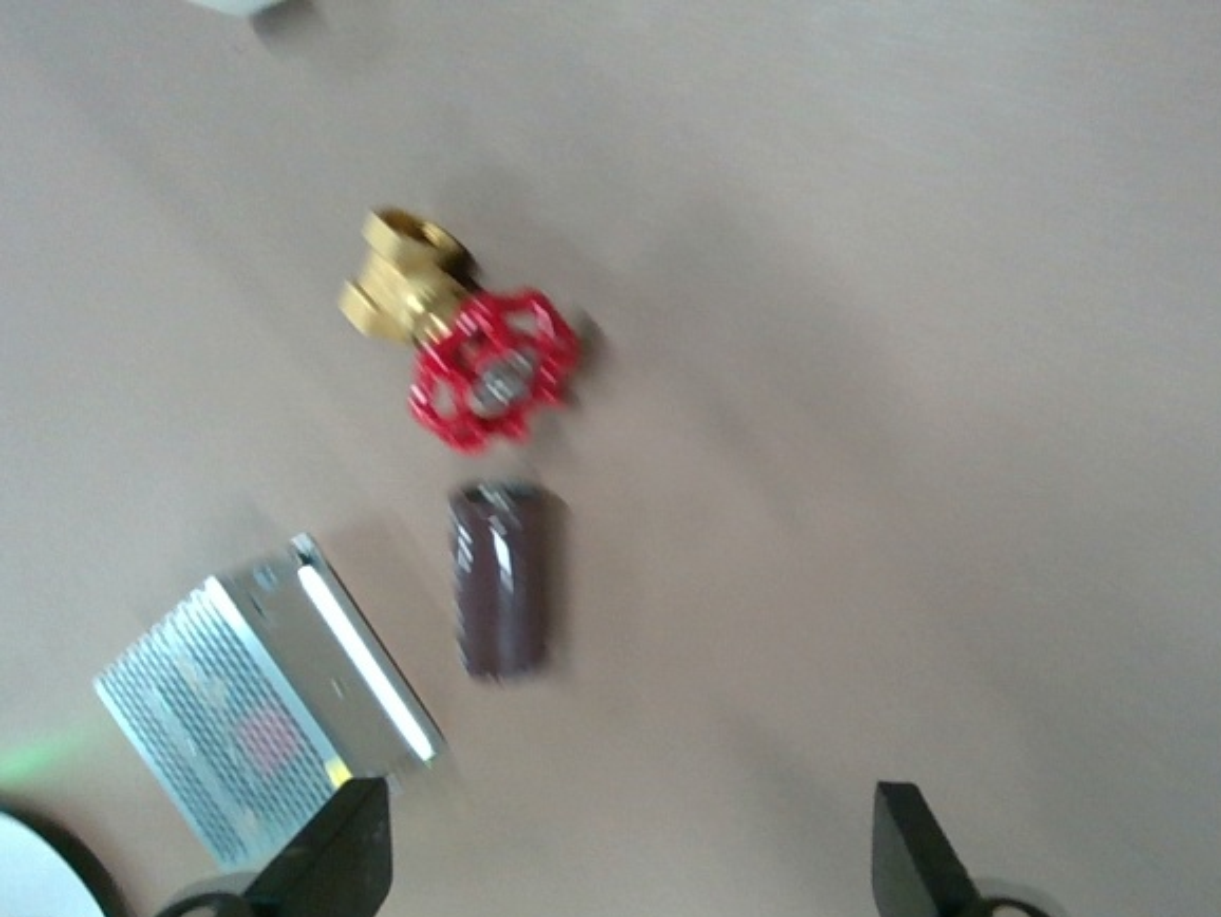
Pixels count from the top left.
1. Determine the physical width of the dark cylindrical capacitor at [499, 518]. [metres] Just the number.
0.030
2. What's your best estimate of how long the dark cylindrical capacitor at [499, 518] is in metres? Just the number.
0.064
